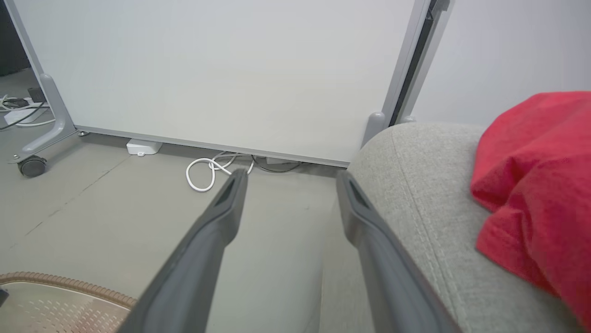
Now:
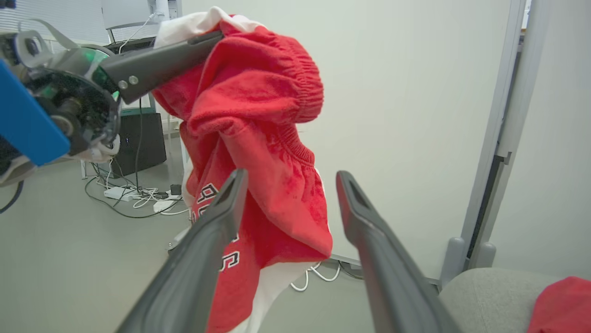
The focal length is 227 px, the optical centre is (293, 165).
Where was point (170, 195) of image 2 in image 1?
[31, 103]
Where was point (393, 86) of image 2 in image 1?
out of view
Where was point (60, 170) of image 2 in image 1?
out of view
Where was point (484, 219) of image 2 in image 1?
[409, 88]
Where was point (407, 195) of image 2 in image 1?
[326, 60]
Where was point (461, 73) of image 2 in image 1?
out of view
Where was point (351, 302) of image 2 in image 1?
[264, 196]
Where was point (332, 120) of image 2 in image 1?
out of view
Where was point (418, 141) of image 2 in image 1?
out of view
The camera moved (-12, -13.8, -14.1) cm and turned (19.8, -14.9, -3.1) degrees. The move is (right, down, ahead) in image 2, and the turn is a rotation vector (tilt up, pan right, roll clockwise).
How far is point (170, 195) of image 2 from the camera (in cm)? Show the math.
Same point in image 1: (31, 103)
Lens distortion: too large to triangulate
Estimated depth ≈ 141.7 cm
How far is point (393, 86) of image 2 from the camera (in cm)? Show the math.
Same point in image 1: out of view, so can't triangulate
Estimated depth ≈ 60.3 cm
